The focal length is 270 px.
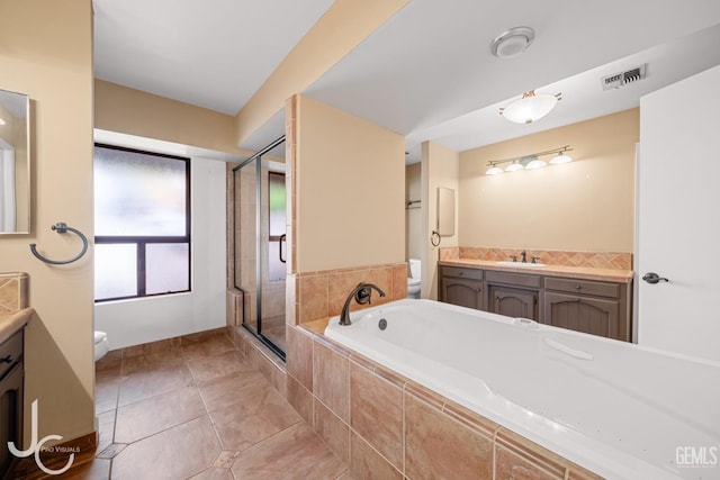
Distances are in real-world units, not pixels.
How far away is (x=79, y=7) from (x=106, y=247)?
1920 mm

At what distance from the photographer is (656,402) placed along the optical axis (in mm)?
1125

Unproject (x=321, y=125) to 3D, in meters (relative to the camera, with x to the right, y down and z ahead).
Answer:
(-0.26, -0.78, 1.82)

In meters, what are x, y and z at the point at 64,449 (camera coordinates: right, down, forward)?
(-1.50, 1.06, 1.37)

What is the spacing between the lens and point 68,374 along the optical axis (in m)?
1.35

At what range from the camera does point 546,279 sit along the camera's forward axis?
265 cm

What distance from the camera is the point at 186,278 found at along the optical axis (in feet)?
9.58

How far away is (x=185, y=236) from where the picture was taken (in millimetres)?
2889

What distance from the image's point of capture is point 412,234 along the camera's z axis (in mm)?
4375

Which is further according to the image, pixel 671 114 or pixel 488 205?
pixel 488 205

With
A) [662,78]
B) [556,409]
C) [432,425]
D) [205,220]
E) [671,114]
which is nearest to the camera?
[432,425]

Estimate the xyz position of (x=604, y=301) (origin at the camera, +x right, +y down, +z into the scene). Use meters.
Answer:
(2.13, 0.54, 2.35)

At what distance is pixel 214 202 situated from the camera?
9.86ft

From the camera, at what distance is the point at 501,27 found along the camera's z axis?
1.17 meters

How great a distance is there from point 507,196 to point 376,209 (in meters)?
2.17

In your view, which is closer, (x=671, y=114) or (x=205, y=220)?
(x=671, y=114)

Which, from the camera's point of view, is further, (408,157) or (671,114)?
(408,157)

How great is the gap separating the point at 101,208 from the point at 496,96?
3371 mm

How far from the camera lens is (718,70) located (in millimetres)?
1428

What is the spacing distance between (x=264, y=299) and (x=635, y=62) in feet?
11.3

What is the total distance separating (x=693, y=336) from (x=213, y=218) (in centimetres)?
390

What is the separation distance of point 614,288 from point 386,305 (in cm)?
201

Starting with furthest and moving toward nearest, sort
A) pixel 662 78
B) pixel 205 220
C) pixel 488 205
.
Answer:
pixel 488 205
pixel 205 220
pixel 662 78
